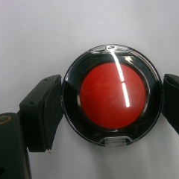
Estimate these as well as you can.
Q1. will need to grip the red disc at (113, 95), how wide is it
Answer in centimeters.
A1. around 3.5 cm

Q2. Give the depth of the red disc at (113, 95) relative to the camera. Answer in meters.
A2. around 0.084 m

